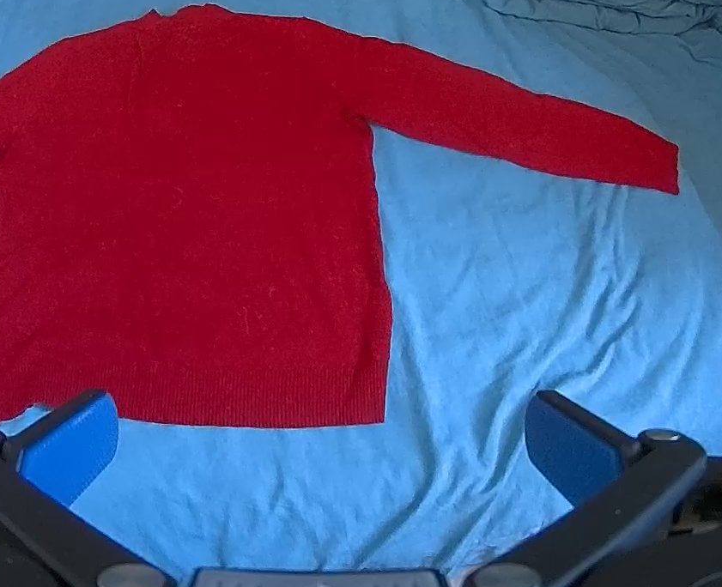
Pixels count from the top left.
Q1. Depth-wise, which is further back, the spot at pixel 311,9 or the spot at pixel 182,303? Format: JSON
A1. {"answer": "spot at pixel 311,9"}

Q2. i need the depth for the spot at pixel 689,296
[millimeters] Format: JSON
A2. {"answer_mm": 674}

Q3. How much extra distance from the camera does the spot at pixel 437,14 have compared with the spot at pixel 355,202, in millimeters? Format: JSON
A3. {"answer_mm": 163}

